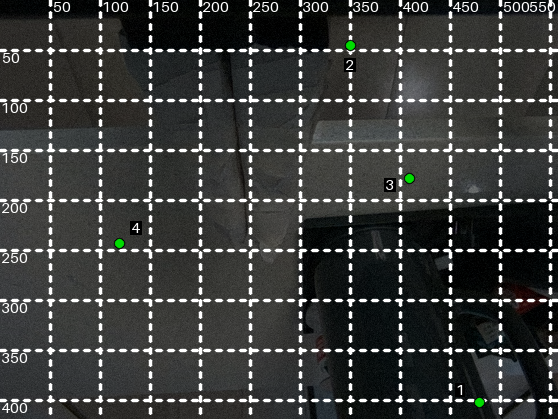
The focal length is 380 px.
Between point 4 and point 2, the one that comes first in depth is point 4.
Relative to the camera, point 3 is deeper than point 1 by 0.090 m.
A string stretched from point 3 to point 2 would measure 0.897 m.
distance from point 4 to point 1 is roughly 0.380 m
